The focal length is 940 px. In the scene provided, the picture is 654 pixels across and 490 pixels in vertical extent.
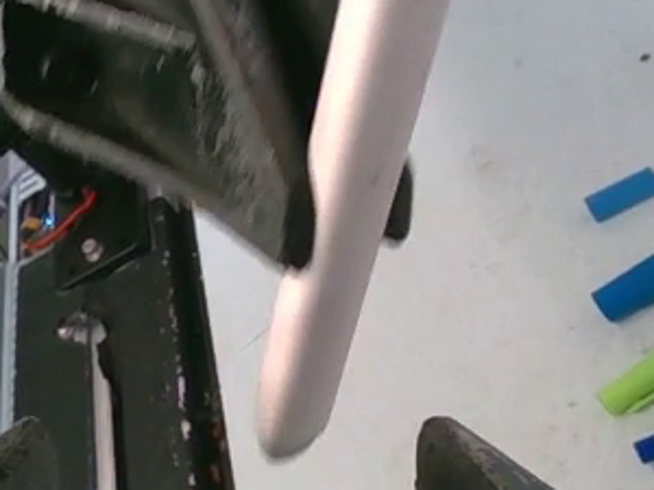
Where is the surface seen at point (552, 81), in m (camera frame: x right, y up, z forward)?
(0.111, 0.081, 0.490)

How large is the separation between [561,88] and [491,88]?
0.038 m

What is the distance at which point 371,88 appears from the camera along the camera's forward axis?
0.114 metres

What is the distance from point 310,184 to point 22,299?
20.09 inches

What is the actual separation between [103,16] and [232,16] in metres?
0.037

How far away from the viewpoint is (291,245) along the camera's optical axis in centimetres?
12.8

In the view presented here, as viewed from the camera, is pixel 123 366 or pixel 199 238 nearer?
pixel 123 366

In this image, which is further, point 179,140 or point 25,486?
point 179,140

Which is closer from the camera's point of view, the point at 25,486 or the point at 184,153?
the point at 25,486

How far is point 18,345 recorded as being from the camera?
22.55 inches

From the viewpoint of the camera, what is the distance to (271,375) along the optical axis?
5.62 inches

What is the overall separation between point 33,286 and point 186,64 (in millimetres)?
486

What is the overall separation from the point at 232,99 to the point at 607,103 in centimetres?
36.5

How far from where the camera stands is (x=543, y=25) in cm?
51.6

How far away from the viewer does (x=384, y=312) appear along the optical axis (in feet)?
1.500

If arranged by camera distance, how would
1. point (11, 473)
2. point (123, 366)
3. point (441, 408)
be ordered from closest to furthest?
point (11, 473)
point (441, 408)
point (123, 366)

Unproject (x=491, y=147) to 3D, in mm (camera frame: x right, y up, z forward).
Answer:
(81, 48, 485)

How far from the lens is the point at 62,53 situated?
6.61 inches

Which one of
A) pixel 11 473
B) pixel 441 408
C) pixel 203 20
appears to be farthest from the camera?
pixel 441 408

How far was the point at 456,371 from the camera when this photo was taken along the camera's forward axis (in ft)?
1.380

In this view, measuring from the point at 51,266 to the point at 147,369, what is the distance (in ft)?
0.426

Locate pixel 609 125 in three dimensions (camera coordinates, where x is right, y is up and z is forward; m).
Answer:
(0.130, 0.055, 0.458)

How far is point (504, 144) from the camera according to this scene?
48.1 cm
